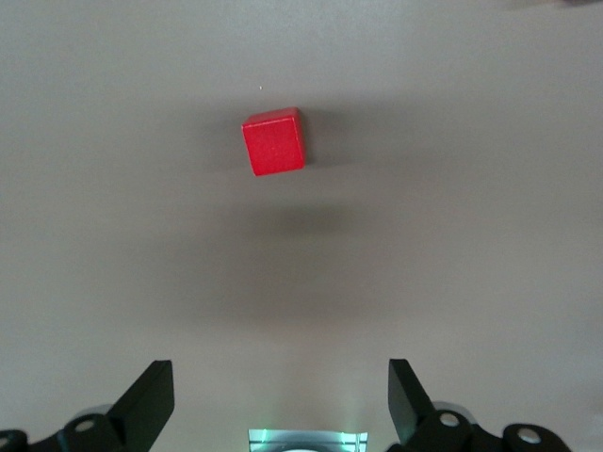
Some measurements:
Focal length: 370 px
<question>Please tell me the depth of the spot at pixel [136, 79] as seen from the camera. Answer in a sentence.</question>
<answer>The camera's distance to the spot at pixel [136, 79] comes out to 35.1cm.</answer>
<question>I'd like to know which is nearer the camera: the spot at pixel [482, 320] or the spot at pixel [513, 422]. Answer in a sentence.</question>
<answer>Between the spot at pixel [482, 320] and the spot at pixel [513, 422], the one more in the foreground is the spot at pixel [482, 320].</answer>
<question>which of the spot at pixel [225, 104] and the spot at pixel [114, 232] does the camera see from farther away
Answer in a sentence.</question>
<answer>Comparing the spot at pixel [225, 104] with the spot at pixel [114, 232], the object at greater depth is the spot at pixel [114, 232].</answer>
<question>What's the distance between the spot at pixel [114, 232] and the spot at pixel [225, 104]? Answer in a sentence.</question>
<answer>As the crow flies, the spot at pixel [114, 232] to the spot at pixel [225, 104] is 20.5cm.</answer>
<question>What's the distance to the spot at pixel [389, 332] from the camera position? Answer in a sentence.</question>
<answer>The camera sees the spot at pixel [389, 332] at a depth of 48.9cm.</answer>
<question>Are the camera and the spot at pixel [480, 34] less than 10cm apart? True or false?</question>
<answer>False.</answer>
